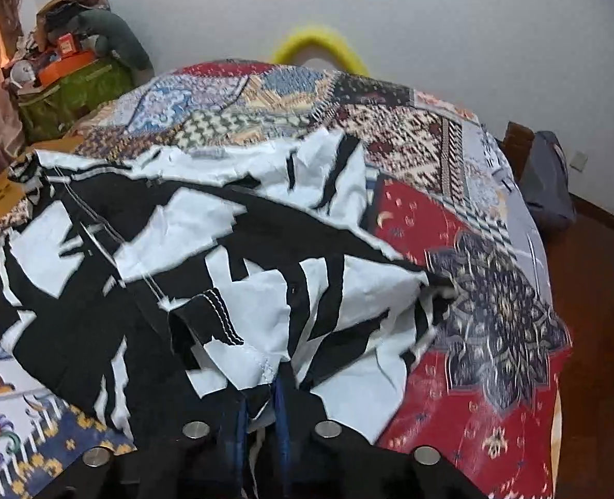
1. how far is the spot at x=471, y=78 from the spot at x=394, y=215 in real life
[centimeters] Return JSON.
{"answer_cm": 125.1}
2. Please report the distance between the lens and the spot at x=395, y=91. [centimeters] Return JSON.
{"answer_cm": 51.8}
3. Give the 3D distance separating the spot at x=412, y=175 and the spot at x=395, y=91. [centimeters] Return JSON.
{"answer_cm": 24.8}
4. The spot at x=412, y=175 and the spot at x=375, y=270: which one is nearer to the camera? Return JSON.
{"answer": "spot at x=375, y=270"}
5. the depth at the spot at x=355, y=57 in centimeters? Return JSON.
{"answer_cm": 115.0}
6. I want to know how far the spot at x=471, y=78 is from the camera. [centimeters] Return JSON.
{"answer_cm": 105.1}
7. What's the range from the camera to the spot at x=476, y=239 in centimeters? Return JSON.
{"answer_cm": 19.5}
